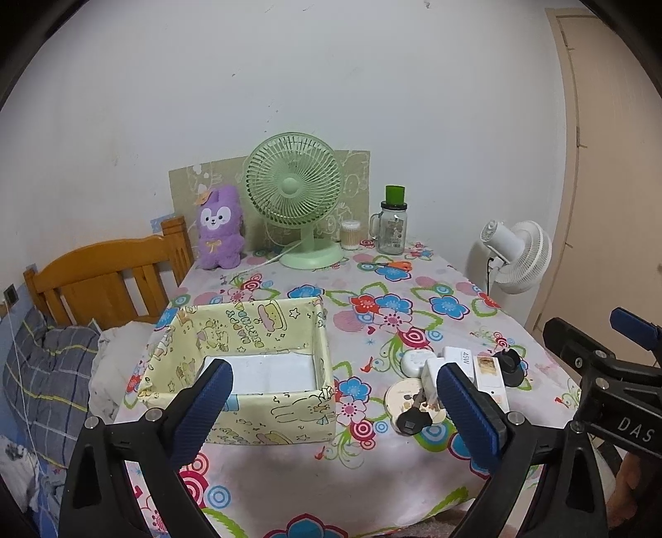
Input: Give me the range from the camera to the point at (187, 212).
Output: 64.3 centimeters
Input: Give me the range from the camera to the point at (289, 136).
Output: 44.0 centimeters
Input: Give me the range from the camera to the point at (359, 358).
Output: 36.2 centimeters
Input: Give me the range from the camera to the point at (190, 481).
Output: 18.5 centimeters
Input: Give me the range from the camera to the point at (323, 212).
Output: 53.9 centimeters
Input: Give me the range from the camera to the point at (364, 198).
Output: 73.9 centimeters
Input: How far into the scene is the point at (205, 462), counting from the camera?
Output: 21.1 centimeters
